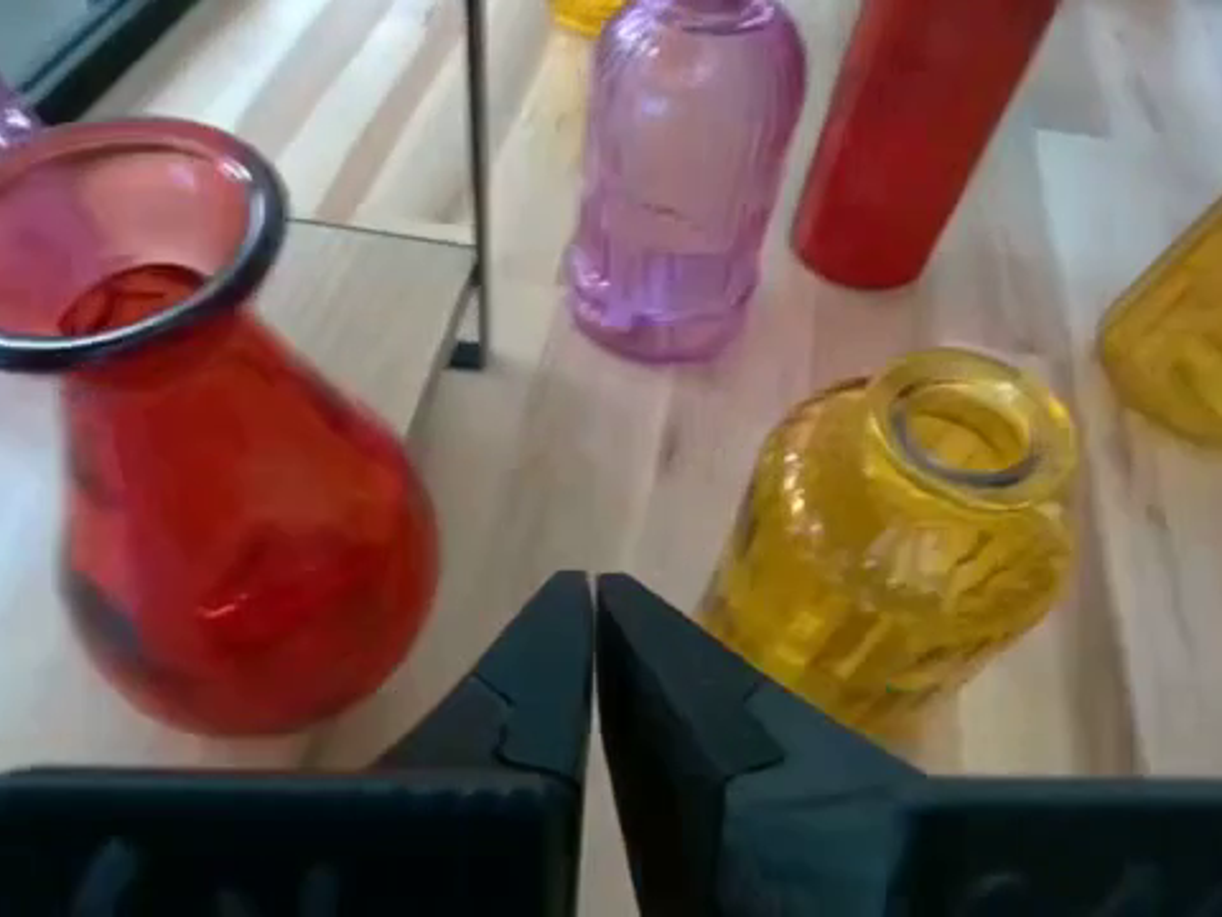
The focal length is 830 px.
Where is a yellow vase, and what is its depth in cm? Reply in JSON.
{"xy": [902, 546], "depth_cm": 14.1}
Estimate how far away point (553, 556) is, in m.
0.236
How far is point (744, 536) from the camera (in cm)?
18.0
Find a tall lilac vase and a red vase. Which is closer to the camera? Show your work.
Tall lilac vase: pixel (698, 59), depth ≈ 21.2 cm
Red vase: pixel (92, 250), depth ≈ 10.5 cm
Depths: 10.5 < 21.2
Answer: red vase
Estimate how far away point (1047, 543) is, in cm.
14.0
